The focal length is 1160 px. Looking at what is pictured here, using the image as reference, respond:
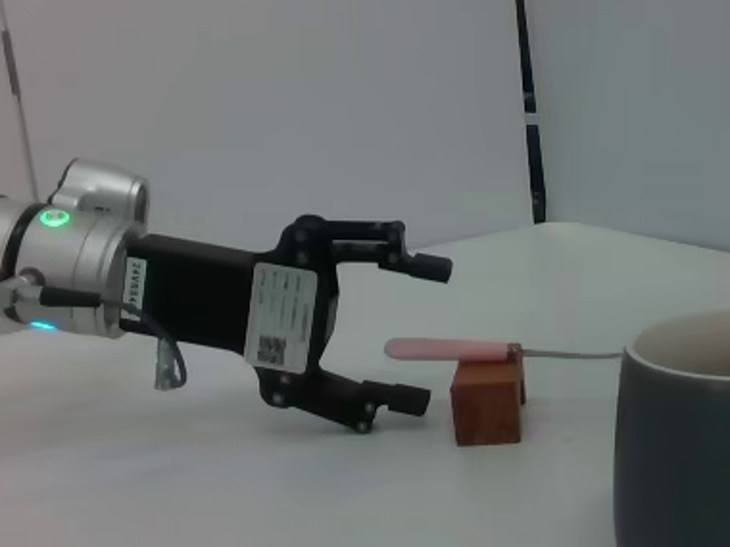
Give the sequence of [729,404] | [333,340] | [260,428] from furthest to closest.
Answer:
[333,340] > [260,428] > [729,404]

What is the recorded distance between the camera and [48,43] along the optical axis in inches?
33.54

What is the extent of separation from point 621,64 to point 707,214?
5.56 inches

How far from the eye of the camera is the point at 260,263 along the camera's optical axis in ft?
1.755

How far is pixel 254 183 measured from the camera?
3.025ft

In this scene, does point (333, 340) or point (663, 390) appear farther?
point (333, 340)

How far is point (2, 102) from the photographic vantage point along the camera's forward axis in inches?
33.43

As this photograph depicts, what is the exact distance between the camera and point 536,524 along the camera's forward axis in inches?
17.31

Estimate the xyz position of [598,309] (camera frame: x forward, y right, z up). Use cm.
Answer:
(72.7, 14.7, -2.3)

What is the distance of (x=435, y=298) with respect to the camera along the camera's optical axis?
804 mm

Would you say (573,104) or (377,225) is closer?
(377,225)

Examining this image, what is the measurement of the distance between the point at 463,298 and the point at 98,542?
37.1cm

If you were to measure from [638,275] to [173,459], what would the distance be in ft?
1.235

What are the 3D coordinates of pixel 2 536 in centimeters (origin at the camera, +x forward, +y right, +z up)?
(49.8, -14.7, -10.7)

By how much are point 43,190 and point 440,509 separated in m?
0.506

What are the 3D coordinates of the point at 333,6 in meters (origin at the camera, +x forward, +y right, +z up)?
(0.917, -0.025, 0.210)

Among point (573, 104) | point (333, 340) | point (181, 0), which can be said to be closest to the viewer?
point (333, 340)

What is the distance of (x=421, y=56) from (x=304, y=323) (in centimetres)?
47.0

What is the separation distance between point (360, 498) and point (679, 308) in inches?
12.02

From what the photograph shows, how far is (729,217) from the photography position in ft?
2.713

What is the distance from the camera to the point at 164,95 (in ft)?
2.906

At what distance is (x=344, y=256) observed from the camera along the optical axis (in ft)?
1.788
